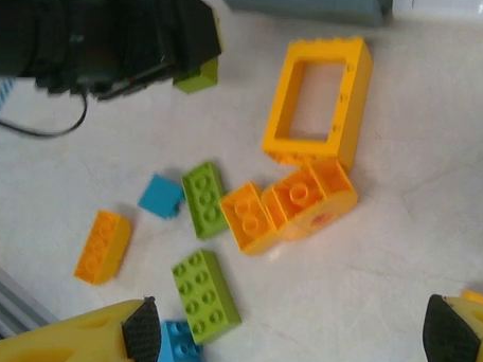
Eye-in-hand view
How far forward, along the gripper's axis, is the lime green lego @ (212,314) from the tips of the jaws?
approximately 15.4 centimeters
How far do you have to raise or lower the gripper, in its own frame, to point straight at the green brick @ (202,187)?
down by 10.3 centimeters
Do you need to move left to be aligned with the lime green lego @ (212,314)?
yep
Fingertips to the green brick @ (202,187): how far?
approximately 27.2 centimeters
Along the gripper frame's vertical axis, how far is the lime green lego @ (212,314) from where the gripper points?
down by 15.9 centimeters
